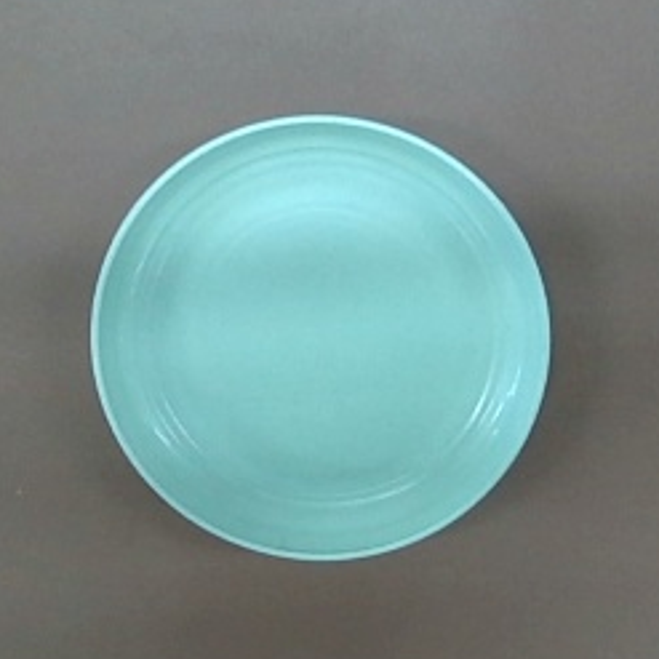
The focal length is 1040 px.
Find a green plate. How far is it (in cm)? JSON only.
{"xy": [318, 318], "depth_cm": 46.0}
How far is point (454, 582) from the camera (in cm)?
50.7
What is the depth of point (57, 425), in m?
0.477
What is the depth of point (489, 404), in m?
0.468
